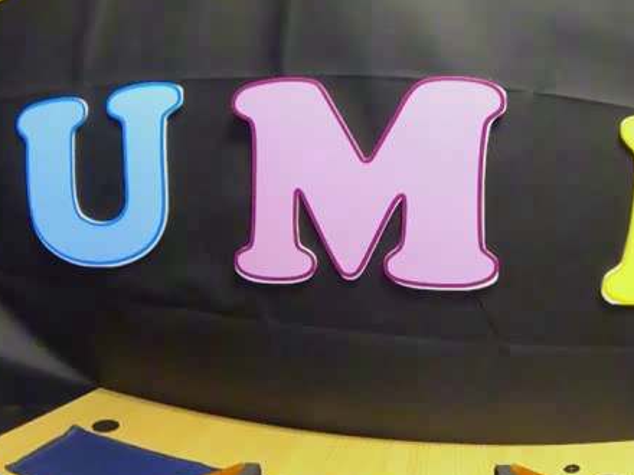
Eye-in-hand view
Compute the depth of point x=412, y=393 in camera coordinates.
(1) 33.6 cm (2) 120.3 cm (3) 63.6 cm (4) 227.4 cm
3
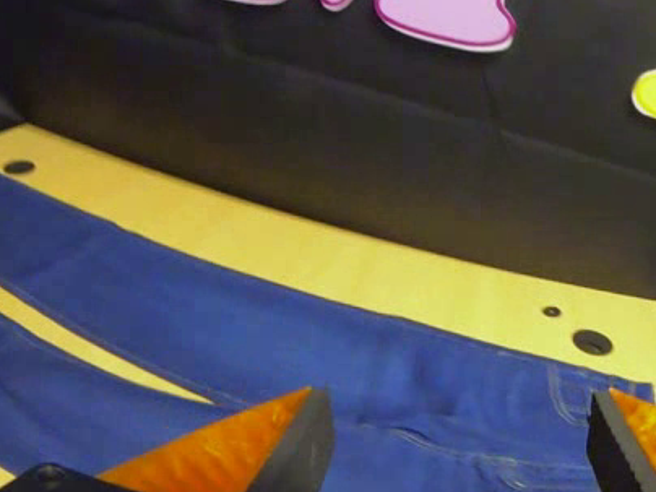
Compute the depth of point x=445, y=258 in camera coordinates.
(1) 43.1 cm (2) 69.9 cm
2
